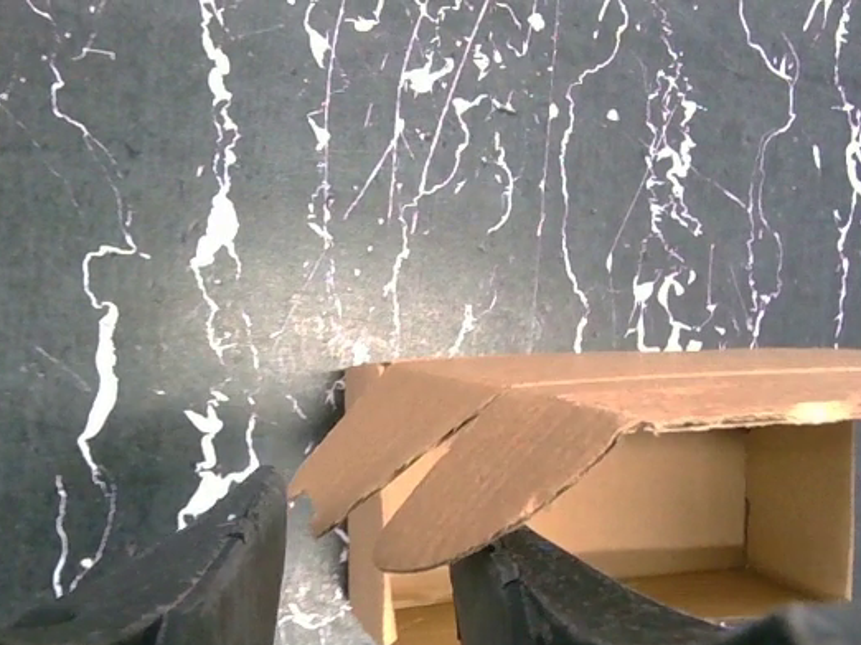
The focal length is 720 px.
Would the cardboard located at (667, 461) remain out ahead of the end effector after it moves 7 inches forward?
no

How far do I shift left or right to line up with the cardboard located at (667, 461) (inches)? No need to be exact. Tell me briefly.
About 5 inches right, I think.

